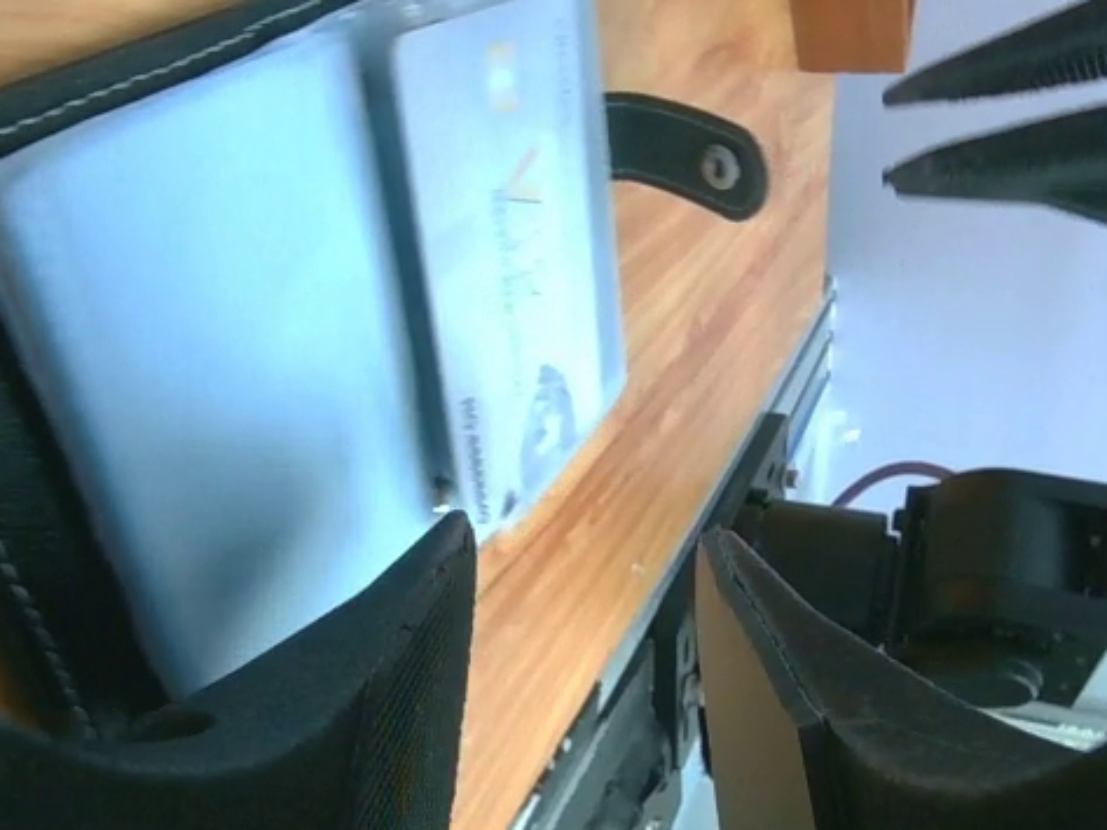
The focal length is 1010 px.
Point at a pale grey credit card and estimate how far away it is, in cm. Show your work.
Pixel: (509, 176)
Edge pixels: (489, 7), (536, 494)
Size in pixels = sqrt((536 - 489)^2 + (494 - 7)^2) = 489 px
True size ≈ 8.7 cm
Distance = focal length * true size / size in pixels = 1010 * 8.7 / 489 = 18.0 cm
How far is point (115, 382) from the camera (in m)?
0.101
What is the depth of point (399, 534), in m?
0.161
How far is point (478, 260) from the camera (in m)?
0.163
